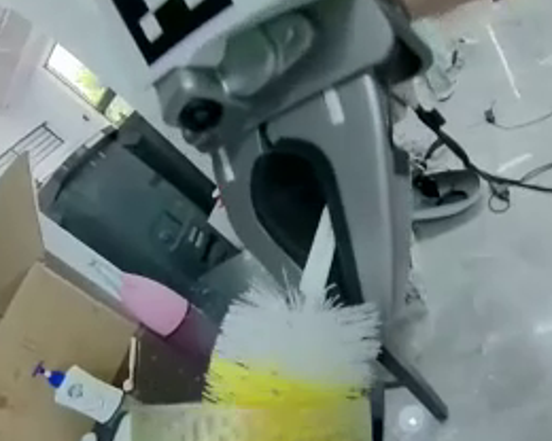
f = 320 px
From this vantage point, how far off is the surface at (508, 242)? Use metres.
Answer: 1.203 m
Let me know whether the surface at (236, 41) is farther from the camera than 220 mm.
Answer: no
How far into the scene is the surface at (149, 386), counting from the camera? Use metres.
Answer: 0.473 m
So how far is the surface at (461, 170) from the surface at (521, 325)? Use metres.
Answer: 0.880 m
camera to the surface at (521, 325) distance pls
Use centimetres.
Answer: 92.4 cm
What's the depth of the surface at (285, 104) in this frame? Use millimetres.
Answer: 130 mm
